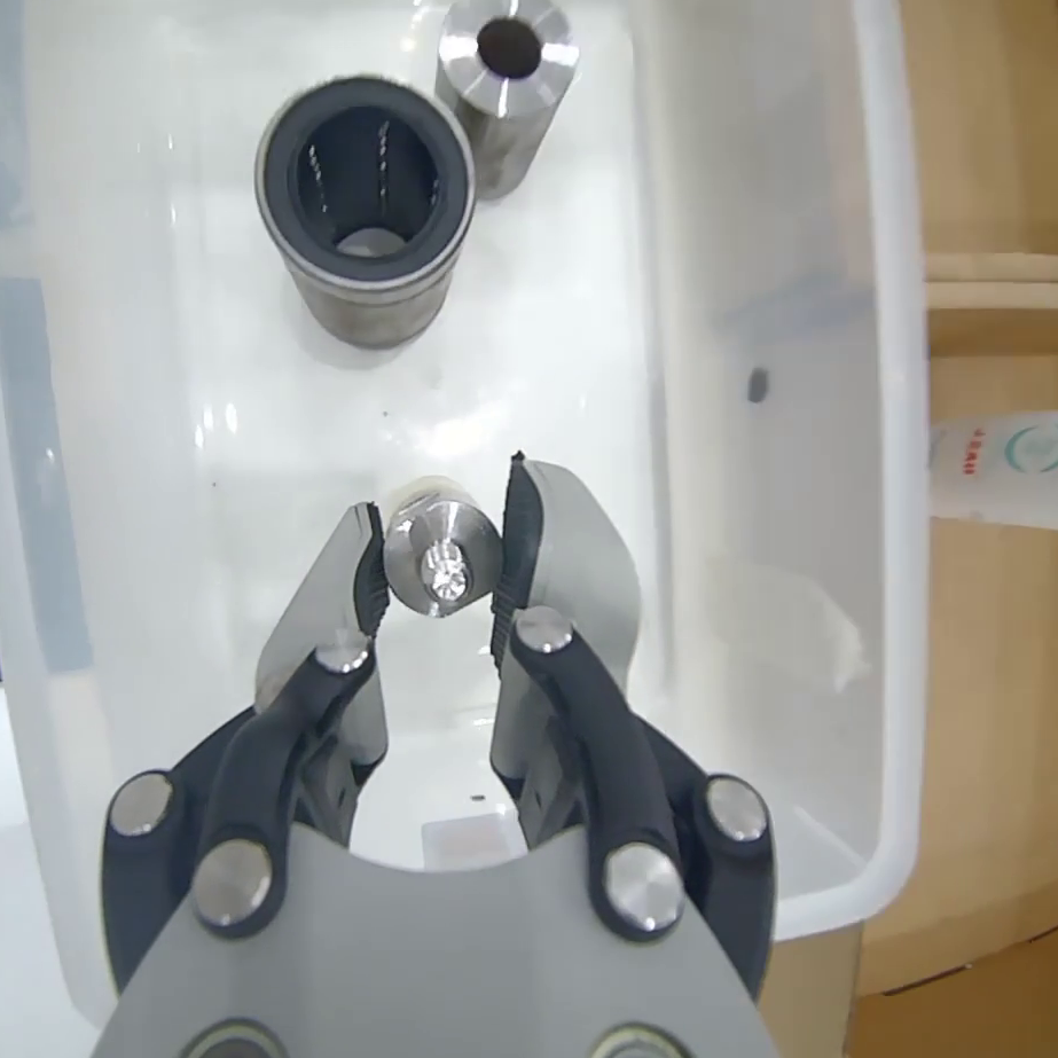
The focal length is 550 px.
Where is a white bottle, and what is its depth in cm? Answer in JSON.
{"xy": [1024, 467], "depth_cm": 16.0}
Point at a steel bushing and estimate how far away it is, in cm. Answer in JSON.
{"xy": [367, 177], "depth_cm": 15.6}
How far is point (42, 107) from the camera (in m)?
0.176
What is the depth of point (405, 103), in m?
0.126
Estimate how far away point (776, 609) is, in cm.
15.8
